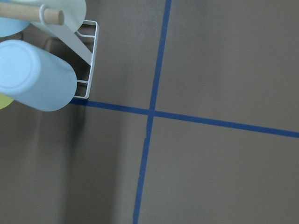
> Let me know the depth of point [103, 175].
Approximately 14.4 in
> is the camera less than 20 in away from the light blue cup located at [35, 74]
Yes
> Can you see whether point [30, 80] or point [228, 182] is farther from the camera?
Point [228, 182]
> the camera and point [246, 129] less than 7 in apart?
No
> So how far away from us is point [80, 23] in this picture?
Approximately 11.5 in
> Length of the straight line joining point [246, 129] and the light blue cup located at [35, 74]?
Approximately 12.9 in
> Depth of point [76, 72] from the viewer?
Approximately 14.6 in
